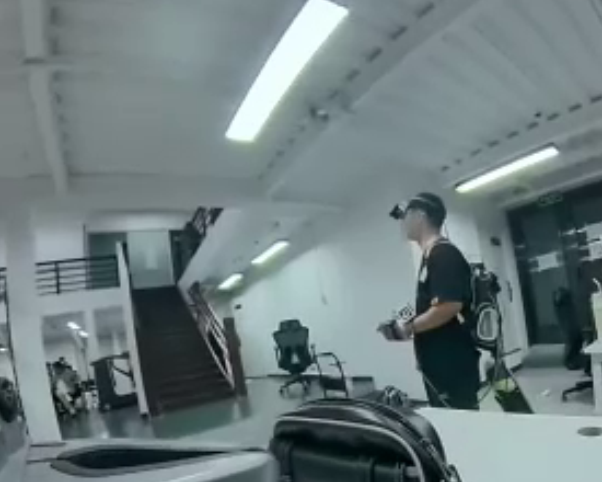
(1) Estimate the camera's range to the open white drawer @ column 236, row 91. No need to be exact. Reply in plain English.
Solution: I can't see the open white drawer here.
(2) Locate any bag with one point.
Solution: column 362, row 456
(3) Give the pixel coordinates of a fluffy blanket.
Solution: I don't see a fluffy blanket.
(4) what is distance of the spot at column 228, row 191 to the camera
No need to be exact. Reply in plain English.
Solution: The depth of the spot at column 228, row 191 is 3.7 m.
